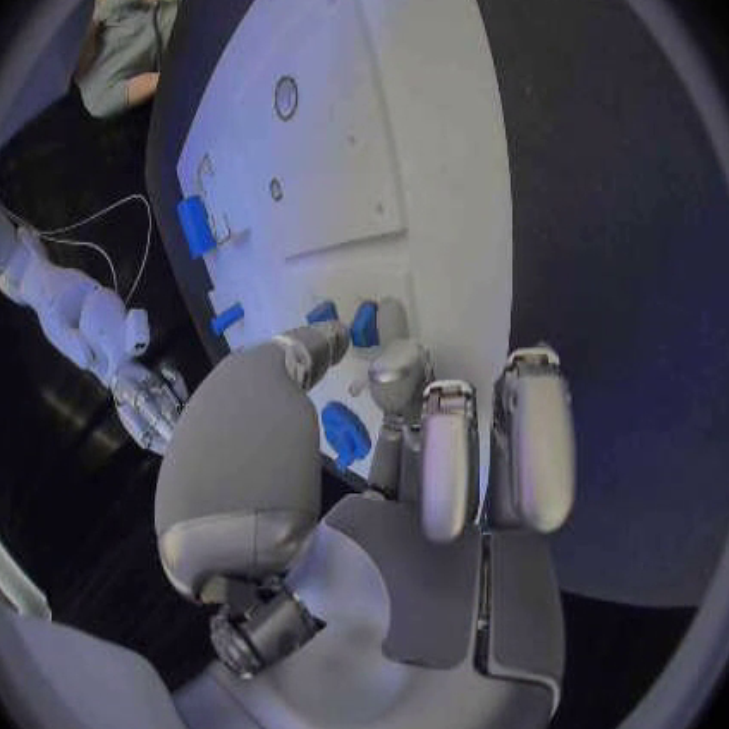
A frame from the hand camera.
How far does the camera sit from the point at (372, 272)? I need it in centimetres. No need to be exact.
Maybe 13 centimetres.
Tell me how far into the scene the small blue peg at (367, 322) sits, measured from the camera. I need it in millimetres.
About 132 millimetres.
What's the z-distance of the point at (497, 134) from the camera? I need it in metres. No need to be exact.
Looks like 0.07 metres.
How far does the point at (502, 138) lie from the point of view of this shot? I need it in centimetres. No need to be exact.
Approximately 7 centimetres.
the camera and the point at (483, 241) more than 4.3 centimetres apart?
yes
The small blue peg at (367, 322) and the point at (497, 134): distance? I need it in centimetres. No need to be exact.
Roughly 10 centimetres in a straight line.
